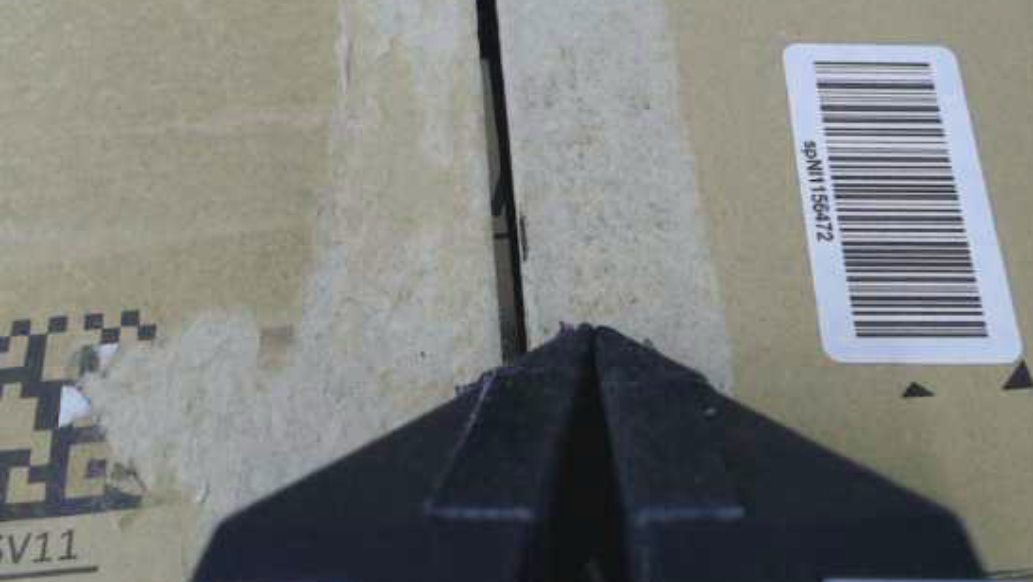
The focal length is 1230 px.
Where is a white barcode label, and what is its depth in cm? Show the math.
Position in the image: (909, 269)
Edge pixels: (806, 217), (984, 191)
Apparent size = sqrt((984 - 806)^2 + (217 - 191)^2) = 180 px
True size ≈ 2.7 cm
Distance = focal length * true size / apparent size = 1230 * 2.7 / 180 = 18.4 cm
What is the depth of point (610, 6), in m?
0.19
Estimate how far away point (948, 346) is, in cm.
16.3
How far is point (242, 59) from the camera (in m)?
0.18
